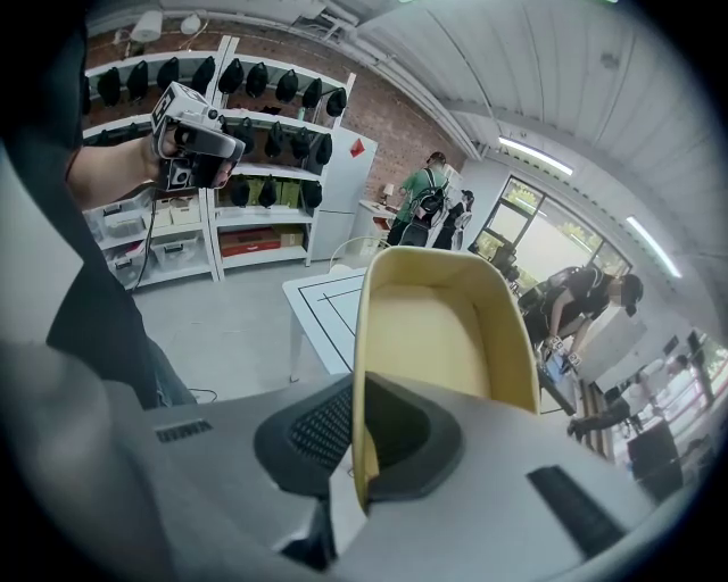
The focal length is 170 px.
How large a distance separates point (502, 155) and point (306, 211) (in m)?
4.237

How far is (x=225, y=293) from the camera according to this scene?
4.344 ft

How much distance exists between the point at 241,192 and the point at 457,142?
12.480 ft

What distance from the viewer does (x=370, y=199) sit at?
2.676m

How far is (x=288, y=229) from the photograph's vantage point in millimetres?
1885

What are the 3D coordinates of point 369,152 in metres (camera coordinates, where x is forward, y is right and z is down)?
(1.513, 0.057, -1.409)

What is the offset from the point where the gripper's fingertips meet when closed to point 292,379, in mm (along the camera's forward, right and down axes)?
(904, -459, 546)

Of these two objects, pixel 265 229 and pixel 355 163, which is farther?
pixel 265 229

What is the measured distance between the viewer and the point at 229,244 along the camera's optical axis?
4.737 feet

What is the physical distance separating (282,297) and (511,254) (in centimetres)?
448.6

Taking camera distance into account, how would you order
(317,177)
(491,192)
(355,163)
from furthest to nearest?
(491,192) > (355,163) > (317,177)

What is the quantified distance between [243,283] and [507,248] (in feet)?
15.872

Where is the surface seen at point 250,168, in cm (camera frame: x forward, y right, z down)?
(103.2, -87.6, -93.1)

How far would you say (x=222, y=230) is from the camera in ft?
5.109

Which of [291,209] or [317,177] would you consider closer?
[317,177]

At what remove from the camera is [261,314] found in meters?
1.312

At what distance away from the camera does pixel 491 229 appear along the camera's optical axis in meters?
3.504

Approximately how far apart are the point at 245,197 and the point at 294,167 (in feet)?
2.440

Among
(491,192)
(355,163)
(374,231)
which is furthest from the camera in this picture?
(491,192)

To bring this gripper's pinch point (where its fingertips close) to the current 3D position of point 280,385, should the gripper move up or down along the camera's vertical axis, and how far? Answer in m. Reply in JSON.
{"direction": "down", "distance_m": 0.583}

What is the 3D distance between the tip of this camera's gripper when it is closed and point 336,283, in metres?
0.582

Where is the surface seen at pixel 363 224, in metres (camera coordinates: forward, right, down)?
(2.400, -0.003, -0.927)

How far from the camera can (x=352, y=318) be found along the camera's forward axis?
560mm

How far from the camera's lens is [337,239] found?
2.061m

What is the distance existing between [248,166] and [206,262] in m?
0.936

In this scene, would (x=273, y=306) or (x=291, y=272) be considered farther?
(x=291, y=272)

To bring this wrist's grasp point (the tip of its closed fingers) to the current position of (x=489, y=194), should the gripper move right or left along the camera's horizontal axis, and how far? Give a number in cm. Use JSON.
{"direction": "right", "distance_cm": 289.5}
